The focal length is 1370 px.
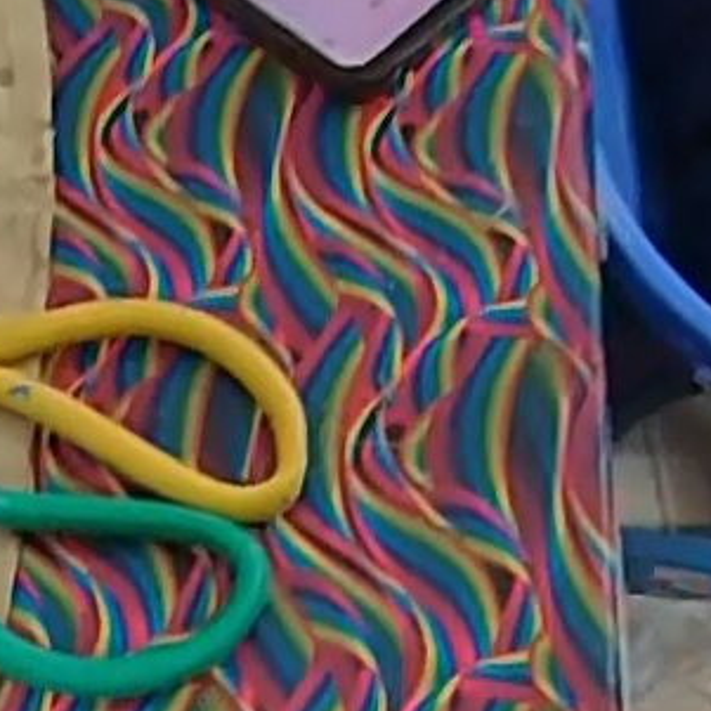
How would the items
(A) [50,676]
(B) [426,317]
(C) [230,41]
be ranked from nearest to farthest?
(A) [50,676]
(B) [426,317]
(C) [230,41]

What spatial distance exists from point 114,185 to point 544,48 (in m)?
0.142

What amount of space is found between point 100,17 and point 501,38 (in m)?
0.128

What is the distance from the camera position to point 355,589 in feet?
1.151

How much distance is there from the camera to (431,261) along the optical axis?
1.299ft

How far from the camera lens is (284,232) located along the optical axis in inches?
15.70

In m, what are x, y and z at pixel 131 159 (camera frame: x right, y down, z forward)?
(-0.067, -0.059, 0.407)

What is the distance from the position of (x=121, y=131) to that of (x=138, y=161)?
0.043ft

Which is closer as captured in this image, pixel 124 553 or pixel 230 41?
pixel 124 553

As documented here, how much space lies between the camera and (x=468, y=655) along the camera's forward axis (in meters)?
0.341

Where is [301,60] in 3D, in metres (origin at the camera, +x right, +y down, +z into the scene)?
(-0.017, -0.091, 0.422)

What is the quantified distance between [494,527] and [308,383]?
6.4 cm

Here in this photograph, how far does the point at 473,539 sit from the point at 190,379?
0.288 feet

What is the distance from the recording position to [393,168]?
1.354 ft

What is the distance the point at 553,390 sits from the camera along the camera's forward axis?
0.376m

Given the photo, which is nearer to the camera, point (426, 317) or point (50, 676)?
point (50, 676)

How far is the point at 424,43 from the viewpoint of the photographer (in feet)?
1.393

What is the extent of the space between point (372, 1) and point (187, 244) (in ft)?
0.327

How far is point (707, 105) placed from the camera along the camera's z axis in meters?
0.603

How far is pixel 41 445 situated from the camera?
1.182 ft

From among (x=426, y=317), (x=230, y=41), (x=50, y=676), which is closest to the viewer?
(x=50, y=676)

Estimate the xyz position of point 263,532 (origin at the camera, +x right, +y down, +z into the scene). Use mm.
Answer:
(-24, 46, 355)
